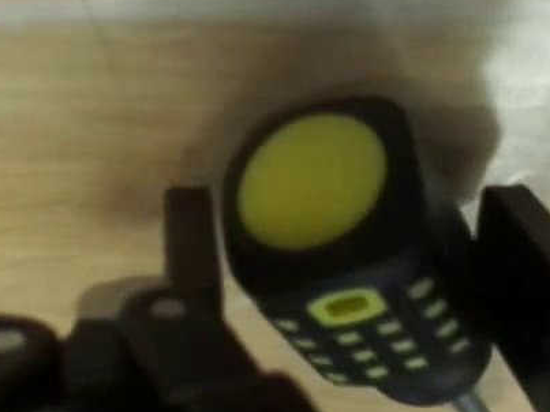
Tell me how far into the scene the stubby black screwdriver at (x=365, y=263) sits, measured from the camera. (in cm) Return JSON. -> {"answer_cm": 13.4}
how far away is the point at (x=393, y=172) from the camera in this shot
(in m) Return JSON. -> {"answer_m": 0.138}
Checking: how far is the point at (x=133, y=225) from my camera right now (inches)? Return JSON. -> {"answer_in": 6.3}
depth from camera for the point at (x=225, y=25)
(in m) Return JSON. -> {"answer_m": 0.140}
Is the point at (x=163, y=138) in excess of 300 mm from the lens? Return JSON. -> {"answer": false}
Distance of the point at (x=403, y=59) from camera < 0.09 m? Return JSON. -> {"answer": false}
